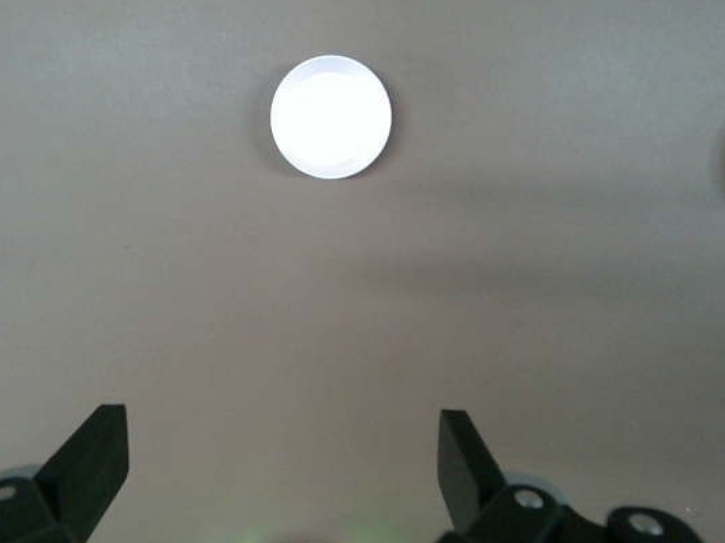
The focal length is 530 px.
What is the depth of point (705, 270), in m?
0.59
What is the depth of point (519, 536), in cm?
9.6
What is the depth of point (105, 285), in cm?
61.7
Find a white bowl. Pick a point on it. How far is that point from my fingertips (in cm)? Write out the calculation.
Where the fingertips would meet: at (283, 440), depth ≈ 16.4 cm
White bowl: at (331, 115), depth ≈ 56.3 cm
Forward = object depth − fingertip depth = 56.3 − 16.4 = 39.9 cm
Right of the fingertips ≈ 2.5 cm
Down from the fingertips ≈ -19.5 cm
Total distance = √(forward² + right² + down²) = √(39.9² + 2.5² + (-19.5)²) = 44.5 cm
